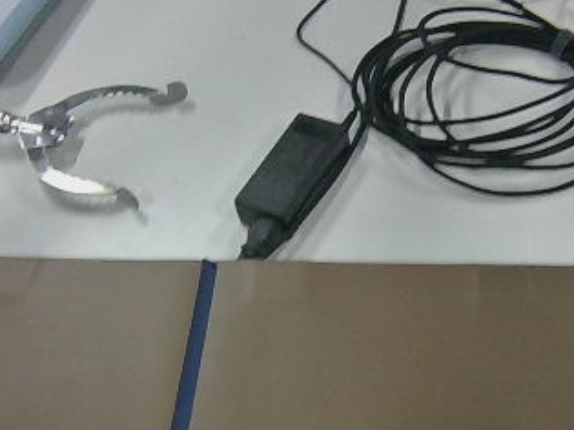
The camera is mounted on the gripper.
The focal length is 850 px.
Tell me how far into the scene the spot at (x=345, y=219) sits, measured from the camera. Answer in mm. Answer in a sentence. From where the picture was taken, the spot at (x=345, y=219) is about 646 millimeters away.
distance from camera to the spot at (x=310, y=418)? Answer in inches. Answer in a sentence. In camera coordinates, the spot at (x=310, y=418) has a depth of 18.0 inches.
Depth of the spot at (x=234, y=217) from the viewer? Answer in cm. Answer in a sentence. The range from the camera to the spot at (x=234, y=217) is 66.3 centimeters.
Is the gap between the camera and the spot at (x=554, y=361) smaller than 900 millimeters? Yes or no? Yes
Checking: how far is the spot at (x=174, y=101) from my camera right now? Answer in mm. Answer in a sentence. The distance from the camera to the spot at (x=174, y=101) is 757 millimeters.
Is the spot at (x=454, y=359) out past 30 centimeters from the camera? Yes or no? Yes
